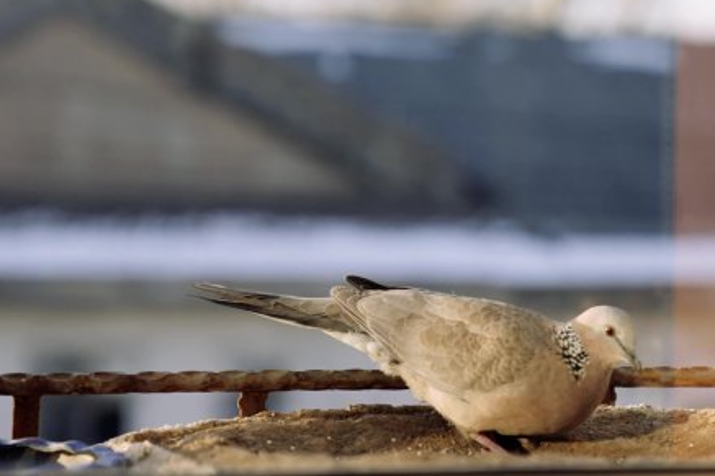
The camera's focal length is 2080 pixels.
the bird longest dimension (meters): 0.27
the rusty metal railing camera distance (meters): 1.33
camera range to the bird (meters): 1.34
